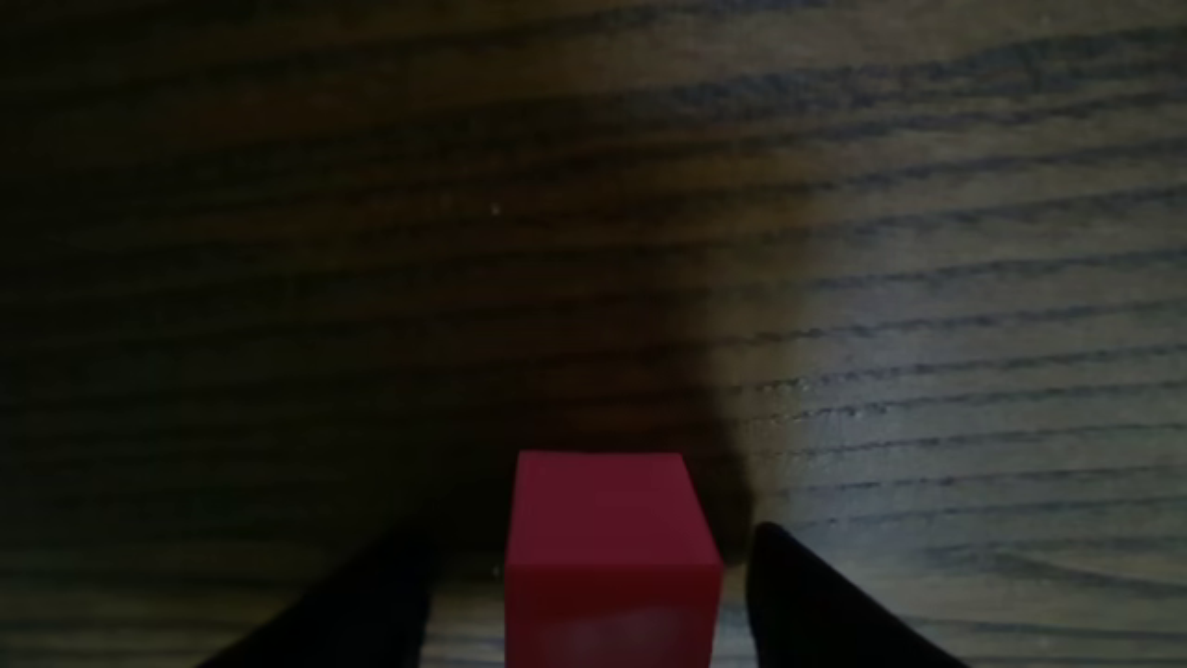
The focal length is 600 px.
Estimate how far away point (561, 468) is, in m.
0.09
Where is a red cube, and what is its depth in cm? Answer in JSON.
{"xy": [612, 550], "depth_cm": 7.1}
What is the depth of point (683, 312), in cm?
8.8
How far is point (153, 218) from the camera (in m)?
0.08
